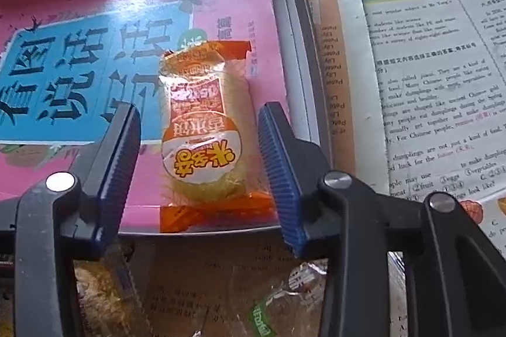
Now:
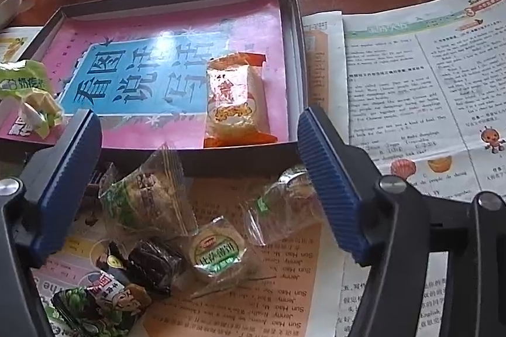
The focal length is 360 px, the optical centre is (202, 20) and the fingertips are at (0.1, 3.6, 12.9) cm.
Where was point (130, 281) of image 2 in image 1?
out of view
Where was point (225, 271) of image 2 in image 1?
out of view
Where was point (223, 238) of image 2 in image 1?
out of view
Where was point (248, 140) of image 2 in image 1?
[231, 208]
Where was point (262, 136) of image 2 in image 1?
[253, 202]
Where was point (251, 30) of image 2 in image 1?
out of view
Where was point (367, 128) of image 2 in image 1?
[412, 152]
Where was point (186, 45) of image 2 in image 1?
[134, 24]
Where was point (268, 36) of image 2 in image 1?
[251, 4]
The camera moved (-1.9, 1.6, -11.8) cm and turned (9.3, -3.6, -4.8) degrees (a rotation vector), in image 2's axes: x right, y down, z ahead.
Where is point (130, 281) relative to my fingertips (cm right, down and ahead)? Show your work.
Same point in image 1: out of view, so can't triangulate
Depth ≈ 16.7 cm
Right of the camera ≈ -4.2 cm
Down from the camera ≈ 15.4 cm
Offset = (right, down, depth) − fingertips = (-4.2, 15.4, 16.7) − (0.1, 3.6, 12.9) = (-4.3, 11.8, 3.8) cm
Would closing now pinch that exact spot? no
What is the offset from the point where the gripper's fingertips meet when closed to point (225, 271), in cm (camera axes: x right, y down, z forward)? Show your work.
Same point in image 1: out of view, so can't triangulate
Depth ≈ 16.6 cm
Right of the camera ≈ 1.3 cm
Down from the camera ≈ 14.1 cm
Offset = (right, down, depth) − fingertips = (1.3, 14.1, 16.6) − (0.1, 3.6, 12.9) = (1.2, 10.5, 3.7) cm
Would closing now pinch that exact spot? no
